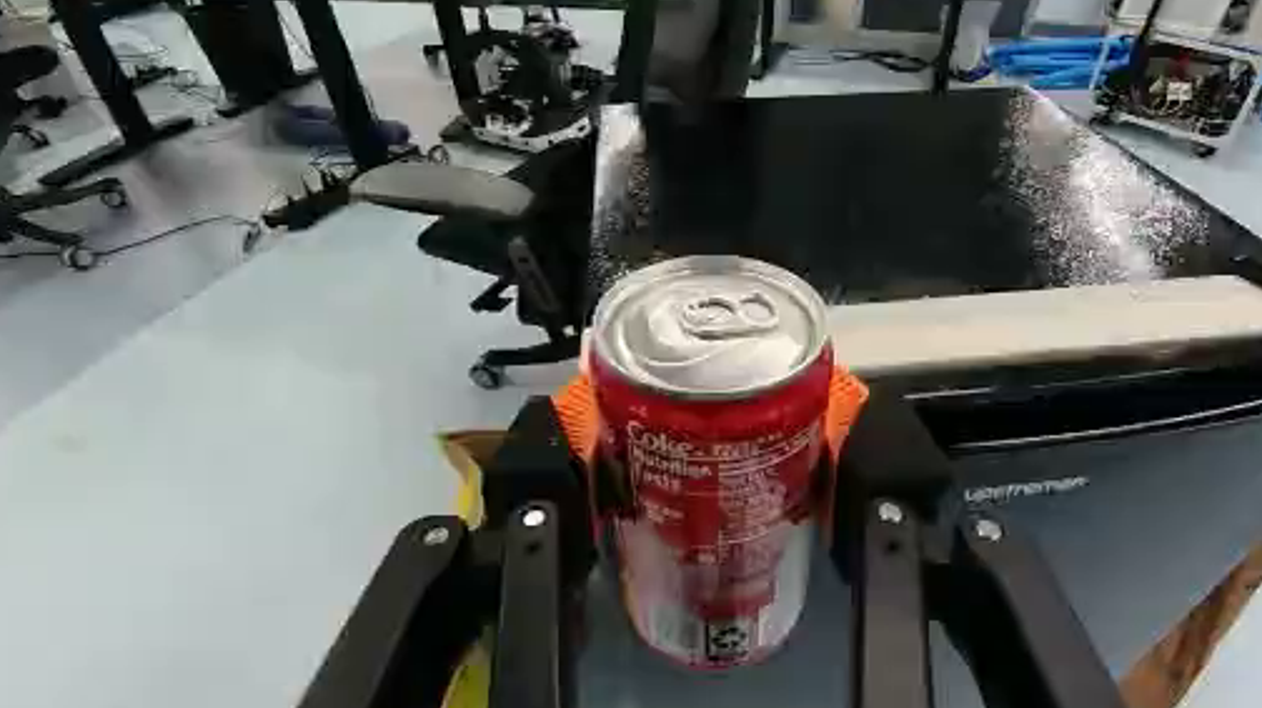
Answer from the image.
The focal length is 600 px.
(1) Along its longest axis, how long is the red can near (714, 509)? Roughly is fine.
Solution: approximately 12 centimetres
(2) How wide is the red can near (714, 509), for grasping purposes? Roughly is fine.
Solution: approximately 5 centimetres
